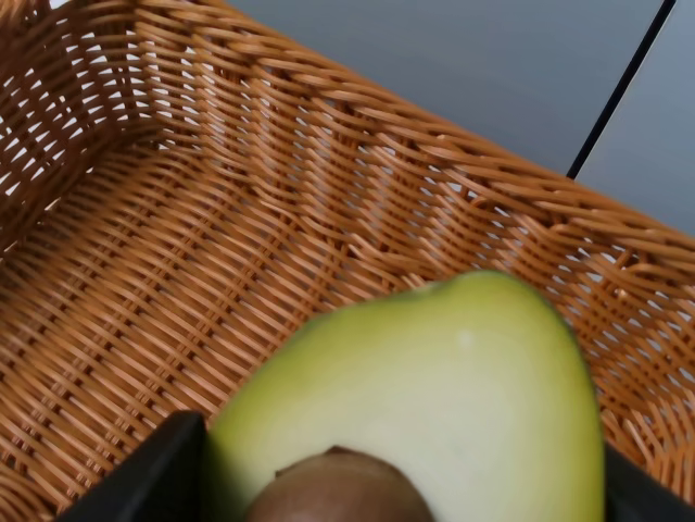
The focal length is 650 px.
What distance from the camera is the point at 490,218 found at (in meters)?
0.211

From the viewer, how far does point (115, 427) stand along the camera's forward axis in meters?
0.225

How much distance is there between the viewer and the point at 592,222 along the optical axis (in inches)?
7.61

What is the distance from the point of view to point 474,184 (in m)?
0.206

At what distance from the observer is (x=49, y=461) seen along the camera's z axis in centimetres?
22.0

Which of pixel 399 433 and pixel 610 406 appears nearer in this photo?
pixel 399 433

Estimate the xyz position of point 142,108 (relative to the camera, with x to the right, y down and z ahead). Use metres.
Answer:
(-0.081, -0.063, 0.265)

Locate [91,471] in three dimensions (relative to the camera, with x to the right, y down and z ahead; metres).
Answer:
(-0.084, 0.068, 0.219)

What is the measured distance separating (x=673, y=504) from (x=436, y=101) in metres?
0.380

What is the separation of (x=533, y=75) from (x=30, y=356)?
1.024 feet

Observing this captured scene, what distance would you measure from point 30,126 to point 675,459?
0.816ft

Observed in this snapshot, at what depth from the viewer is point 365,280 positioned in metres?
0.246

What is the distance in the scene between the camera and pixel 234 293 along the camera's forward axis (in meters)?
0.246

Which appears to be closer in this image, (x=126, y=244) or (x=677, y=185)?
(x=126, y=244)

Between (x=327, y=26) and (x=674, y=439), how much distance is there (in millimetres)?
334

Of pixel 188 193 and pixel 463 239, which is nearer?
pixel 463 239

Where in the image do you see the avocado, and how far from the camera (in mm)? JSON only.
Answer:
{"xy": [434, 401], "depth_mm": 91}

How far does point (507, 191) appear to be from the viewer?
20.0 cm
